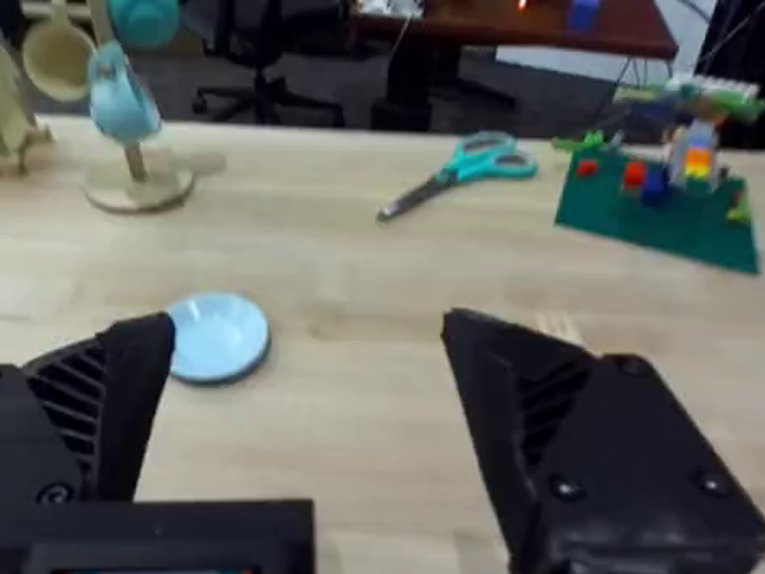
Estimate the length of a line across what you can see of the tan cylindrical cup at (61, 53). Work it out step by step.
Actual size ≈ 5.6 cm
Edges: (28, 75), (88, 36)
Apparent size = √((88 − 28)² + (75 − 36)²) = 72 px
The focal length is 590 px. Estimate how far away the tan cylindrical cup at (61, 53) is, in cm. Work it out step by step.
Depth = focal length × actual size / apparent size = 590 × 5.6 / 72 = 45.9 cm
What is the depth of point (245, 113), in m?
2.51
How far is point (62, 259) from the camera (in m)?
0.48
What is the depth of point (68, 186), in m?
0.56
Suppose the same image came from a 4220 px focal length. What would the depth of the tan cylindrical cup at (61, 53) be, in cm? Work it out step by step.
Depth = focal length × actual size / apparent size = 4220 × 5.6 / 72 = 328.2 cm
